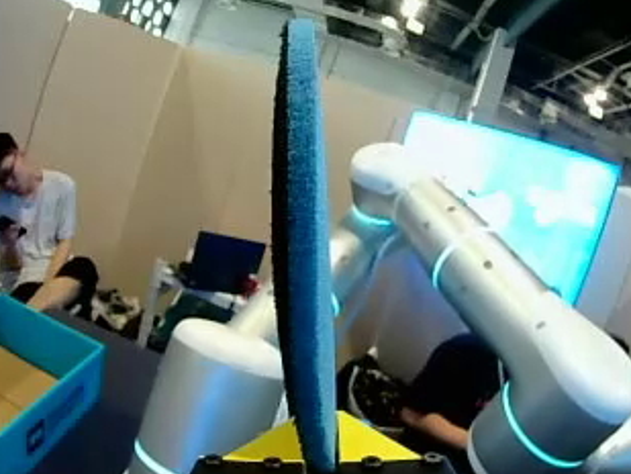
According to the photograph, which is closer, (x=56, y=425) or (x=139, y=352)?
(x=56, y=425)

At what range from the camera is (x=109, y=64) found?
2.291 m

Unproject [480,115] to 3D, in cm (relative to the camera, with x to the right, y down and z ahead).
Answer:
(238.7, -177.7, 577.6)

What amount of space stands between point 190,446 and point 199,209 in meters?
2.466

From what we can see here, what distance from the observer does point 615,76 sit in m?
5.156

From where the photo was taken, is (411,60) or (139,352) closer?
(139,352)

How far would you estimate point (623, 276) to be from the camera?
6.636 feet

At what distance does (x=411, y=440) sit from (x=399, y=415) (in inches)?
3.98

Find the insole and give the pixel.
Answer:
(305,280)

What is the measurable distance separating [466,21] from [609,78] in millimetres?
2483

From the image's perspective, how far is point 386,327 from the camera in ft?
7.175

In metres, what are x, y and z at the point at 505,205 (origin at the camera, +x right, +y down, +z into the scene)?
(0.814, -0.140, 1.727)

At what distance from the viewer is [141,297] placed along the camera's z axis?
275.9cm

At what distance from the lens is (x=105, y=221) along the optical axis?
2.638m

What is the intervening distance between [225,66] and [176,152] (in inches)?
24.96

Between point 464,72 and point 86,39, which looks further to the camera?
point 464,72

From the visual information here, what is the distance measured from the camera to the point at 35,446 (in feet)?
1.794

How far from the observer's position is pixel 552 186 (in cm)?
158.6
